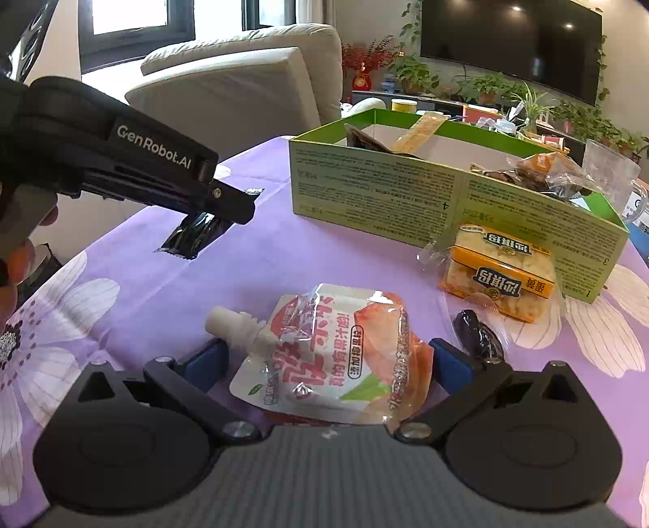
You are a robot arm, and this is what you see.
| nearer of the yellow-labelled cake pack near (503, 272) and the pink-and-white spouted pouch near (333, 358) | the pink-and-white spouted pouch |
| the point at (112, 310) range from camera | 168 mm |
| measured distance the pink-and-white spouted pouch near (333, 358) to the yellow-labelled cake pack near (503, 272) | 115 mm |
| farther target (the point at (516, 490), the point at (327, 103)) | the point at (327, 103) |
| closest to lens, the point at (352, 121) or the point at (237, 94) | the point at (352, 121) |
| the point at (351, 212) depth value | 239 mm |
